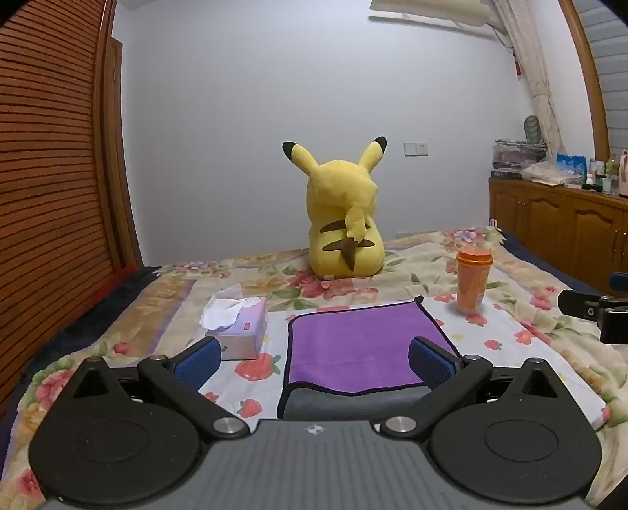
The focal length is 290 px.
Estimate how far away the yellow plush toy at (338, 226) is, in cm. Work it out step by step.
Real span ≈ 35.5 cm
Endpoints: (335, 160), (341, 278)
Span in pixels = √((341 − 335)² + (278 − 160)²) = 118 px
Distance = focal length × real span ÷ span in pixels = 290 × 35.5 ÷ 118 = 87.2 cm
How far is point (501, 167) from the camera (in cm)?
167.0
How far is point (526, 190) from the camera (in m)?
1.399
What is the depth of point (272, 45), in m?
1.448
